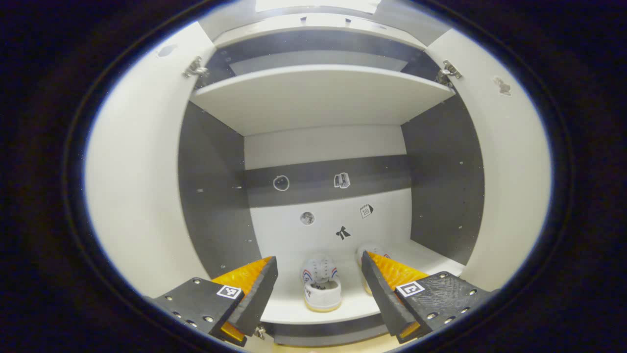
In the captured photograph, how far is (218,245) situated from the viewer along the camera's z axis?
0.753 ft

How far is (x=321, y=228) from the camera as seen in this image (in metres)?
0.441

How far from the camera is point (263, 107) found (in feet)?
0.965

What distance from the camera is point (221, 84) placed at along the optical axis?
0.183 m

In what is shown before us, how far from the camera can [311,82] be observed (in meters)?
0.231

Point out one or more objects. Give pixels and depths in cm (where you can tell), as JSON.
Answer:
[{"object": "open doors", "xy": [132, 186]}, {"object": "shoe cabinet", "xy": [318, 98], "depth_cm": 29.0}, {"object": "white shoe", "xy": [321, 288]}]

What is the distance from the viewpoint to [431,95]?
0.235 m

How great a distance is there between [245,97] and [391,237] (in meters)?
0.601

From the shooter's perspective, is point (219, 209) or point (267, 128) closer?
point (219, 209)

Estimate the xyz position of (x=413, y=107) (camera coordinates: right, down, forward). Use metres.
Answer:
(0.263, -0.215, 0.315)

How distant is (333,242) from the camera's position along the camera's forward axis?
0.442 meters

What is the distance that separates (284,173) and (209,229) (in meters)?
0.265

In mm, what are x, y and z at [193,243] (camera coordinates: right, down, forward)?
(-177, 110, 158)

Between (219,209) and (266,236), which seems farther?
(266,236)

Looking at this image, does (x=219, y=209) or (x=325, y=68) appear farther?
(x=219, y=209)

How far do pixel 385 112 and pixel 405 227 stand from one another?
429 millimetres

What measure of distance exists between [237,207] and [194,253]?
0.697 feet

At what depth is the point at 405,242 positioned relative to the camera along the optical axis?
43.3 cm
